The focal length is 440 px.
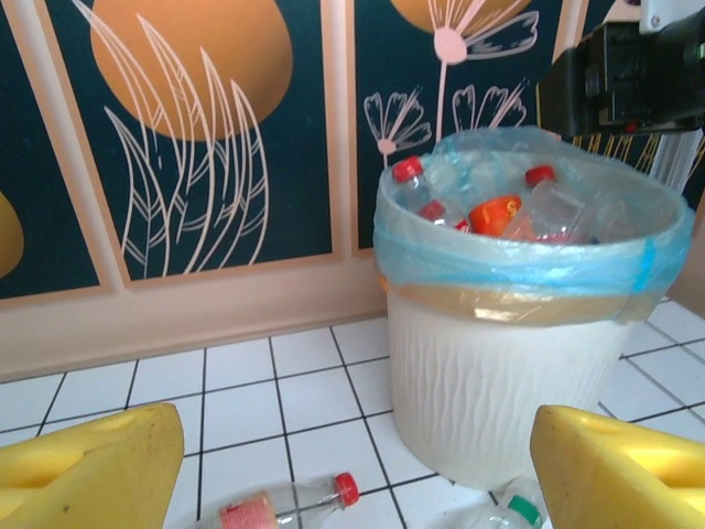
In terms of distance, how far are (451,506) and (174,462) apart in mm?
433

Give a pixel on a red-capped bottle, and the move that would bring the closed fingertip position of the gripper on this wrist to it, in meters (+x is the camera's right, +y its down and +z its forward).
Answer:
(289, 506), offset (-0.065, 0.214, 0.356)

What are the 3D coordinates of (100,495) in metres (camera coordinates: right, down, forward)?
(-0.038, 0.035, 0.066)

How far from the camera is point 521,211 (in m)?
0.448

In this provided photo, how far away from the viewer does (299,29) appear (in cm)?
54.7

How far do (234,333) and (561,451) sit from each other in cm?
67.9

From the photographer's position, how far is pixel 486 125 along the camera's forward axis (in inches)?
26.47

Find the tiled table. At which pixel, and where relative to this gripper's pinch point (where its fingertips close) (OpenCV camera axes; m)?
(237, 408), offset (-0.150, 0.151, 0.477)

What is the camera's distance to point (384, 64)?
59.3 cm

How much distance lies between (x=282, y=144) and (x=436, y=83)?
9.37 inches

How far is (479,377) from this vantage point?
37.5 cm

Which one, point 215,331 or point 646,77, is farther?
point 215,331

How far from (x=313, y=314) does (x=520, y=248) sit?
496 mm

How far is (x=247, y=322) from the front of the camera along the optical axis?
72.7cm

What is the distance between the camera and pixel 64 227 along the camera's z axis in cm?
58.5

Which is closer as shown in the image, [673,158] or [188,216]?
[188,216]

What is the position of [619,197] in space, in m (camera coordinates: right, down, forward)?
(0.269, -0.069, 0.432)

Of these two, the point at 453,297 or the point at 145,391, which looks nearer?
the point at 453,297

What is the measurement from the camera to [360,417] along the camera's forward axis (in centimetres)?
55.2

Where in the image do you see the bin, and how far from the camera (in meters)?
[501, 386], 0.372 meters
